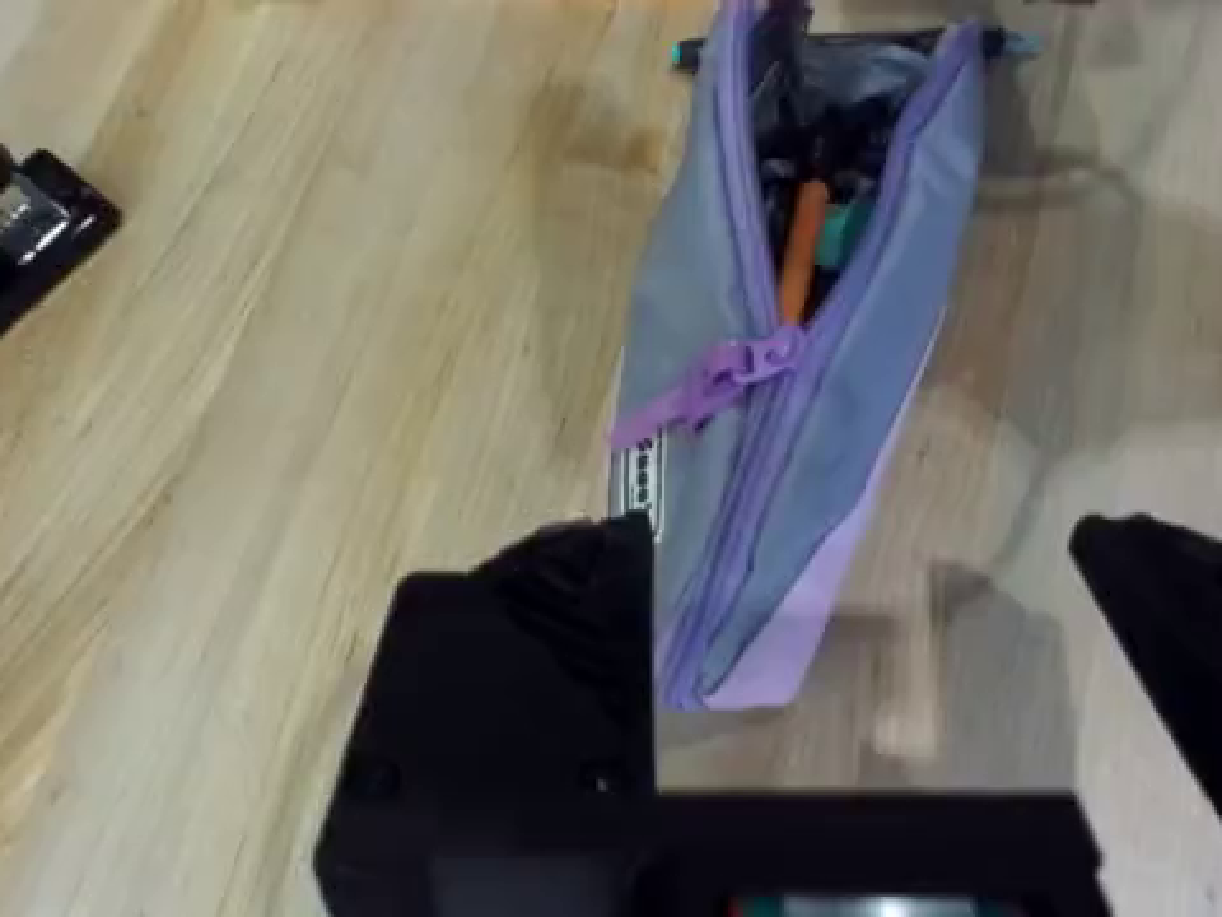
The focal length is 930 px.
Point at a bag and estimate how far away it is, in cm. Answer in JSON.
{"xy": [759, 403], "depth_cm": 23.6}
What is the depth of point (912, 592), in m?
0.314
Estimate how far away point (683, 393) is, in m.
0.261
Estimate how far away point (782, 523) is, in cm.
23.3
